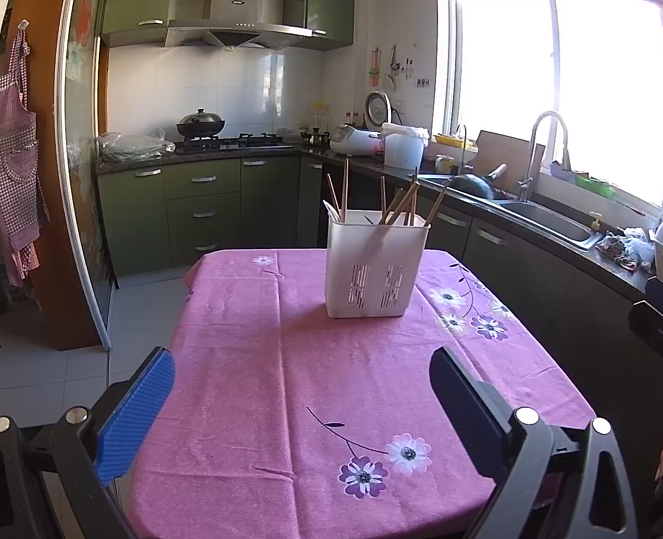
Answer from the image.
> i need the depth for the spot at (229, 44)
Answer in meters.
1.631
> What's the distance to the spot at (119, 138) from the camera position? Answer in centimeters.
138.7
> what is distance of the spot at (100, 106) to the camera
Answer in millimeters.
1447
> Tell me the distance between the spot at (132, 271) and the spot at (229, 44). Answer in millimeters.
1673
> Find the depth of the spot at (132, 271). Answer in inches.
66.2
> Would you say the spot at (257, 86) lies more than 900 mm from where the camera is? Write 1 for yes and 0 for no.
1
